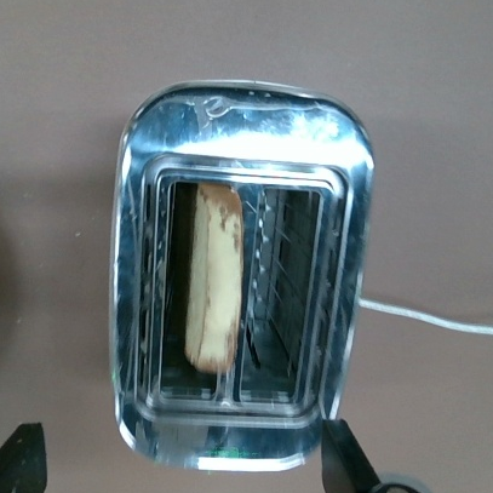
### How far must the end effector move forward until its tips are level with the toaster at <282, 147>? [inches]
4.6

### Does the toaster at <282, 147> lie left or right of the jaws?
right

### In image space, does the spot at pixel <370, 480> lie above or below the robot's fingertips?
below

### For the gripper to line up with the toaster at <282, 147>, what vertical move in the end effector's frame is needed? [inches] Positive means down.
-4.4

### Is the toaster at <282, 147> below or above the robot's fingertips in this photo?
above

